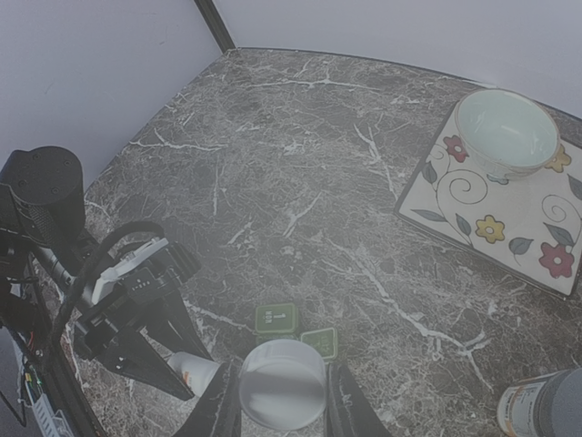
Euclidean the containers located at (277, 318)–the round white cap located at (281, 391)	20cm
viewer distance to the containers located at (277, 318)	28cm
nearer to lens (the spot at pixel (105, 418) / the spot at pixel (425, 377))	The spot at pixel (425, 377)
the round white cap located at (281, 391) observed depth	8cm
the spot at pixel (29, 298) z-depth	45cm
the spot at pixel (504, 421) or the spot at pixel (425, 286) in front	The spot at pixel (504, 421)
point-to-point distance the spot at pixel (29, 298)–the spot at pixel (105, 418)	32cm
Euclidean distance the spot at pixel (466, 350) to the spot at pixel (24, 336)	65cm
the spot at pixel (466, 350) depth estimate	23cm
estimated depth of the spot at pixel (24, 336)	39cm
